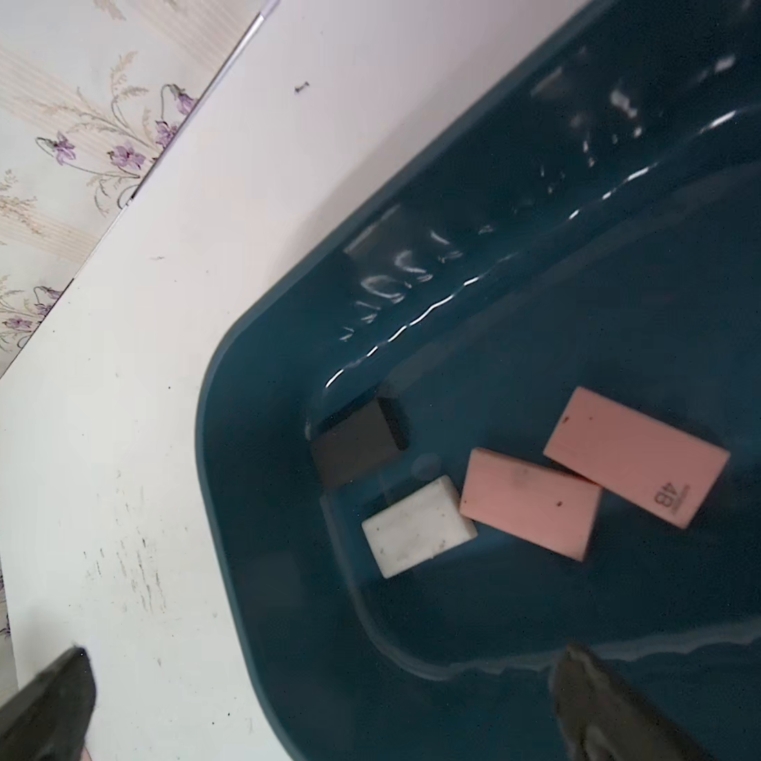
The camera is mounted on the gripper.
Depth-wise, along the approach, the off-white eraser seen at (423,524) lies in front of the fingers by 8.7 cm.
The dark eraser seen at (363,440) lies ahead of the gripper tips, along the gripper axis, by 11.8 cm.
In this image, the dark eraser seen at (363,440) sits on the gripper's right.
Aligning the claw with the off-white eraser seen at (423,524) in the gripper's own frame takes 4.0 cm to the right and 3.7 cm down.
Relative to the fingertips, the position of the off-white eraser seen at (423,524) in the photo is higher.
